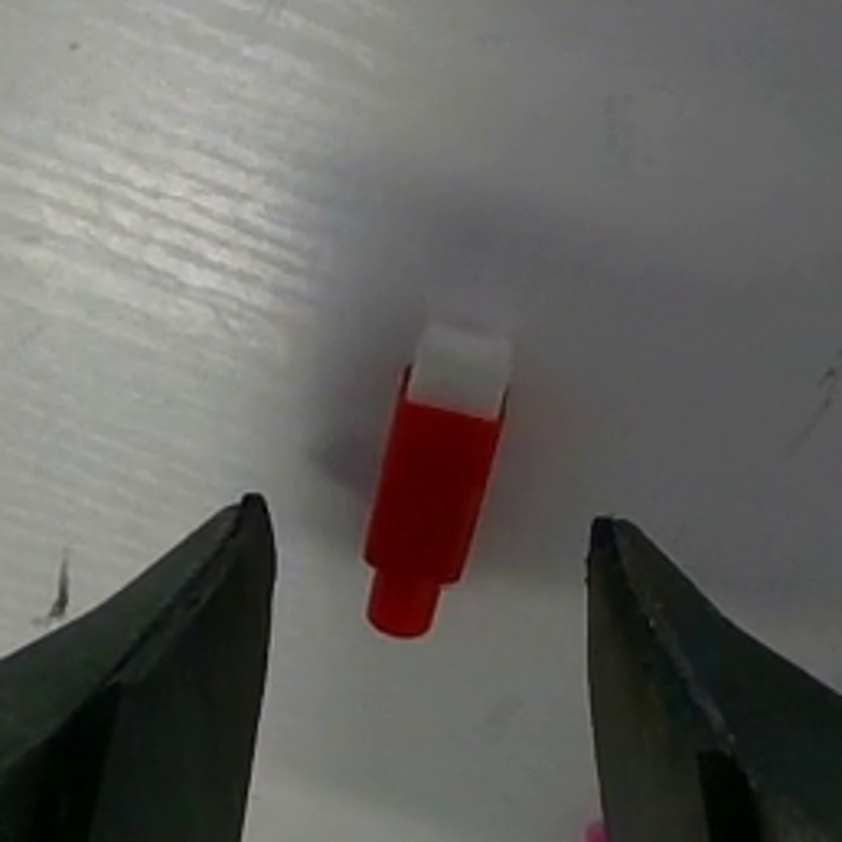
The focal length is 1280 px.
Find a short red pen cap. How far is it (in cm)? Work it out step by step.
Pixel: (438, 484)
Opposite edges: (393, 638), (470, 331)
Span in the image = sqrt((470 - 393)^2 + (638 - 331)^2) = 317 px
Real span ≈ 4.2 cm
Distance = focal length * real span / span in the image = 1280 * 4.2 / 317 = 17.0 cm
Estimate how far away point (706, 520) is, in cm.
16.8
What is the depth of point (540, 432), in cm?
16.4
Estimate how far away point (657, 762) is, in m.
0.09
